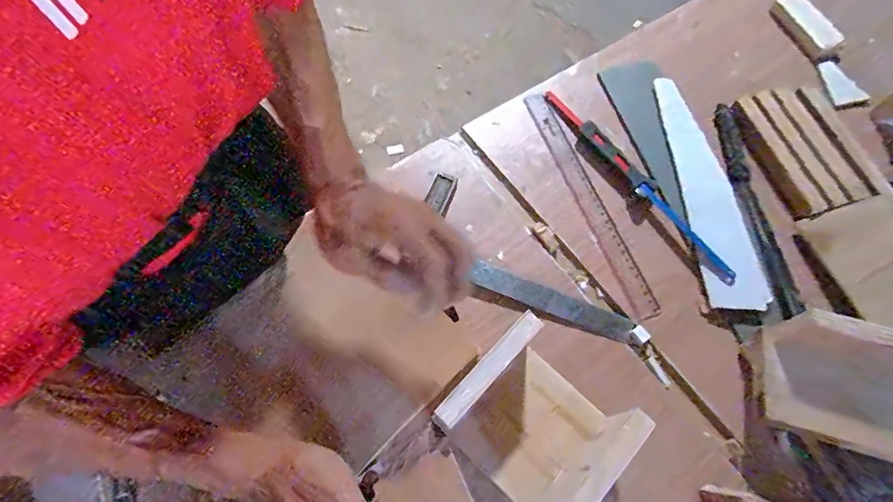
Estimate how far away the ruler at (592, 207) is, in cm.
53.2
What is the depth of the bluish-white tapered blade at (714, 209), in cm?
53.0
